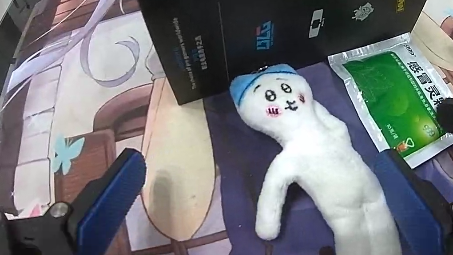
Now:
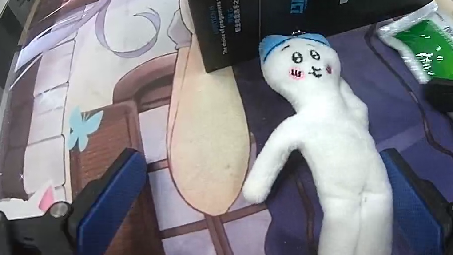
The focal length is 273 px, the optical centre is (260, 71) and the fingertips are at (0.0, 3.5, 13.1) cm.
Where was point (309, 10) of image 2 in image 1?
[276, 46]
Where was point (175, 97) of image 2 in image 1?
[149, 128]
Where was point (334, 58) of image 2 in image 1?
[305, 86]
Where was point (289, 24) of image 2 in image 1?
[256, 59]
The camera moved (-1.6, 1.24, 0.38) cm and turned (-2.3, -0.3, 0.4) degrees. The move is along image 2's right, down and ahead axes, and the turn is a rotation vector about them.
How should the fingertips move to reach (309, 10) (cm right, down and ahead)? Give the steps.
Match in image 1: (276, 46)
Lens distortion: small
Without the rotation = (276, 46) rotated by (2.3, 0.3, -0.4) degrees = (277, 35)
Parallax in x = 277 - 309 = -32 px
Pixels from centre = 277 - 260 = 17 px
Depth = (focal length * move right - pixels from centre * move ahead) / parallax = (273 * (-1.6) - 17 * 0.38) / (-32) = (-436.8 - 6.46) / (-32) = -443.26 / (-32) = 13.9 cm
Right of the camera = (x - centre x) * depth / focal length = (309 - 260) * 13.9 / 273 = 2.5 cm
Down from the camera = (y - centre y) * depth / focal length = (10 - 71) * 13.9 / 273 = -3.1 cm
Offset = (right, down, depth) - fingertips = (2.5, -3.1, 13.9) - (0.0, 3.5, 13.1) = (2.5, -6.6, 0.8) cm
Between the fingers? no
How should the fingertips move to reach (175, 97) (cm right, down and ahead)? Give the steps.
Match in image 1: (149, 128)
Lens distortion: too large to triangulate
Depth by eye: about 13.5 cm
Right of the camera = (x - centre x) * depth / focal length = (175 - 260) * 13.5 / 273 = -4.2 cm
Down from the camera = (y - centre y) * depth / focal length = (97 - 71) * 13.5 / 273 = 1.3 cm
Offset = (right, down, depth) - fingertips = (-4.2, 1.3, 13.5) - (0.0, 3.5, 13.1) = (-4.2, -2.2, 0.4) cm
Between the fingers? no
